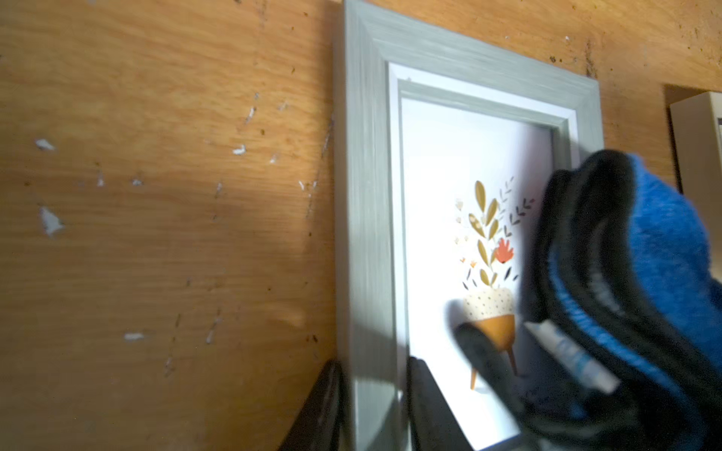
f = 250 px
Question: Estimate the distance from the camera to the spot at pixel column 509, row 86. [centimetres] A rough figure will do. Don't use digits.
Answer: twelve centimetres

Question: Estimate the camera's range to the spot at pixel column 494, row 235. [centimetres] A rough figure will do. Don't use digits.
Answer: twelve centimetres

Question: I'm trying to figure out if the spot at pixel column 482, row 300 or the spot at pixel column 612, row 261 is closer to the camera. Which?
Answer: the spot at pixel column 612, row 261

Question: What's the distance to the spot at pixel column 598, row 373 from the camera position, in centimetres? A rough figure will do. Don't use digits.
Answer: nine centimetres

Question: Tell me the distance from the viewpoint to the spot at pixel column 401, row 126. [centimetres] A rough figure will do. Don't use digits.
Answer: ten centimetres

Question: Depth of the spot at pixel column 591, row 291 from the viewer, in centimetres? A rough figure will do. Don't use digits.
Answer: nine centimetres

